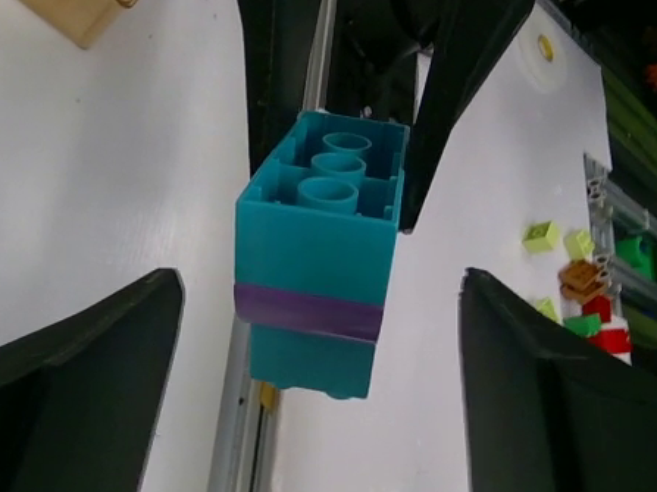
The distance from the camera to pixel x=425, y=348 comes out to 0.523 metres.
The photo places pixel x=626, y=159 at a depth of 3.510 metres.
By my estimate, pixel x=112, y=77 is 0.373 metres from the camera.
